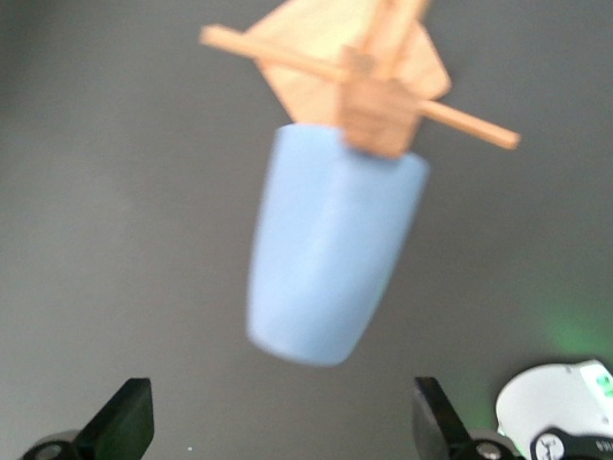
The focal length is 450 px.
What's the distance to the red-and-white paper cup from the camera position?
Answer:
Not in this picture
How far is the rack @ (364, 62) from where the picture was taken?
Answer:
19.7 cm
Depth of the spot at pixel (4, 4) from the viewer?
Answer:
46.9 cm
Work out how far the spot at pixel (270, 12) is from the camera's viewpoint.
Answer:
45.7 cm
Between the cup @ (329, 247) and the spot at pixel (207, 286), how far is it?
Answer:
42.6 cm
